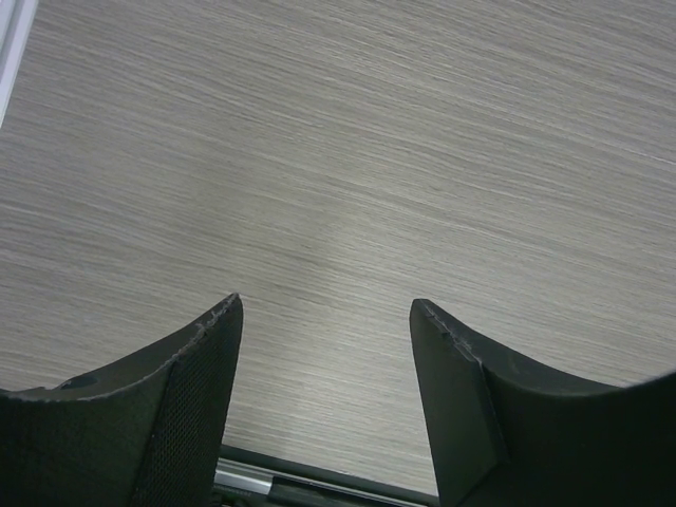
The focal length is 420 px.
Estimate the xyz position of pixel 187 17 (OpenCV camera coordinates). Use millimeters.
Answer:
(-120, -189, 325)

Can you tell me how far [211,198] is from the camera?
327 millimetres

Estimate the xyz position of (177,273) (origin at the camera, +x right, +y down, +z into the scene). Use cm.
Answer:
(-12.6, 1.3, 32.4)

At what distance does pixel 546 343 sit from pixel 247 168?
28.8 centimetres

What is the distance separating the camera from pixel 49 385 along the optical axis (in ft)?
1.04

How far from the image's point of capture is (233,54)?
1.076 feet

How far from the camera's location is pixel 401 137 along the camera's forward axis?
33.9cm

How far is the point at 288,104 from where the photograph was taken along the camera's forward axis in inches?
13.05

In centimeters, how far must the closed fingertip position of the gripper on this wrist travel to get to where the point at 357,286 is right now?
18.8

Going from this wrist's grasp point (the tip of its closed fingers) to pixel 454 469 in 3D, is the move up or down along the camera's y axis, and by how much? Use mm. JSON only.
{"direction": "down", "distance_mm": 33}

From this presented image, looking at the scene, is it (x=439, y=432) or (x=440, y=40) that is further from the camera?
(x=440, y=40)

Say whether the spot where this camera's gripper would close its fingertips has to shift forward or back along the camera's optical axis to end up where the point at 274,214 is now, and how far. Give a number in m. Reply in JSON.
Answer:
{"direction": "forward", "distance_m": 0.181}

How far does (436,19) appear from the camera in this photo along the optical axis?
0.34 m

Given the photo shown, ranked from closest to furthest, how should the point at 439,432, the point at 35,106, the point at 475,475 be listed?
the point at 475,475, the point at 439,432, the point at 35,106

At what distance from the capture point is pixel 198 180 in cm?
32.6

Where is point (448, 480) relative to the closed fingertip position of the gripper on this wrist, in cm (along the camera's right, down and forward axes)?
(3.1, 3.9, -4.5)

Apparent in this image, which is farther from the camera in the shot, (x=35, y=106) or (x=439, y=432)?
(x=35, y=106)

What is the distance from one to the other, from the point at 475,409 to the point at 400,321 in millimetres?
257

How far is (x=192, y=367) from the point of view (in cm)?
9.4

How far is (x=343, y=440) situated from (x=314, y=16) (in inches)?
13.60

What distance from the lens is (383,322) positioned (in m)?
0.34

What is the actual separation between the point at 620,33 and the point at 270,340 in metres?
0.40

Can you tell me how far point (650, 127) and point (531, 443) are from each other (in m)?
0.41

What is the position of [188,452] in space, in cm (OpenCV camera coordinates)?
(-3.4, 4.4, 9.2)

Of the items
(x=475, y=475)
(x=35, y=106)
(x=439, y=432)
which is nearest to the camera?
(x=475, y=475)

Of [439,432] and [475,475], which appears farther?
[439,432]

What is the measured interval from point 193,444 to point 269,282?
0.24 meters
